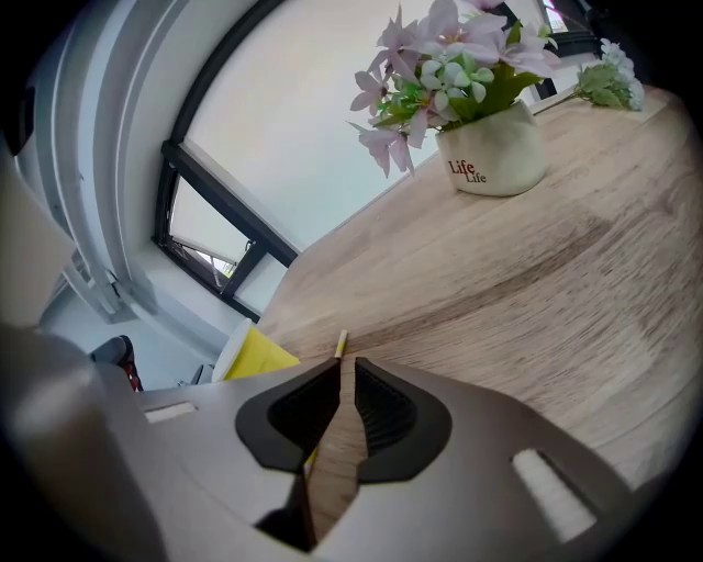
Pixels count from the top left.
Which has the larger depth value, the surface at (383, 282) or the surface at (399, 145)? surface at (383, 282)
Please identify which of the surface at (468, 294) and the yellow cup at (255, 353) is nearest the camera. surface at (468, 294)
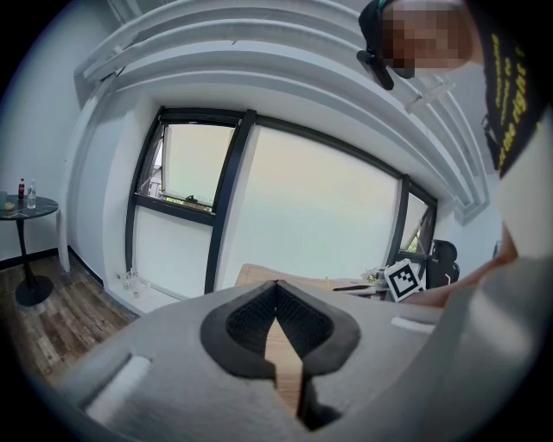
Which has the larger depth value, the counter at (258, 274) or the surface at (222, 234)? surface at (222, 234)
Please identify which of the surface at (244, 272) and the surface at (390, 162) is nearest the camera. surface at (244, 272)
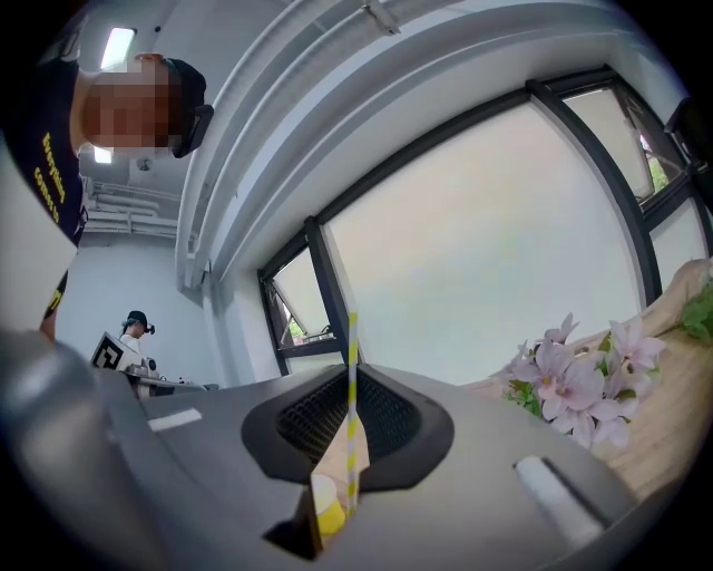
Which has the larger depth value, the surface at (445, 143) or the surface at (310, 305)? surface at (310, 305)
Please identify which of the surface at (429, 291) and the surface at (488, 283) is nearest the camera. surface at (488, 283)
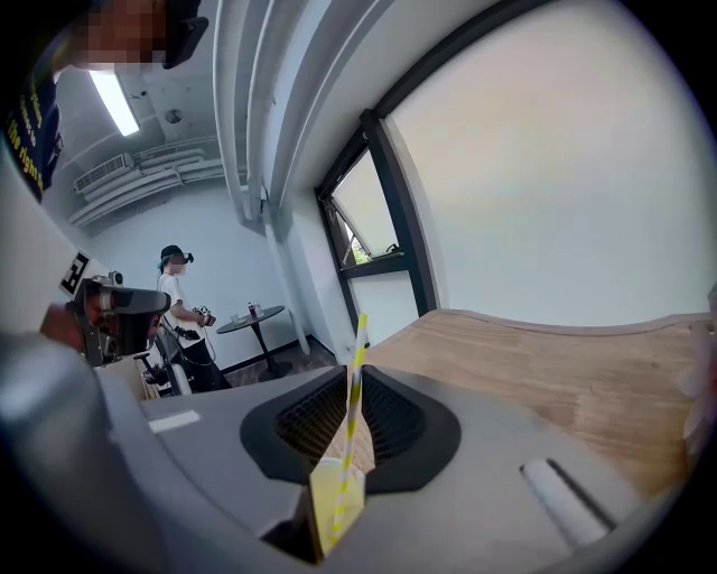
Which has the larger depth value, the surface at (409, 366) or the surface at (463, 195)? surface at (463, 195)
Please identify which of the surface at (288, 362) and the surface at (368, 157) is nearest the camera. surface at (368, 157)
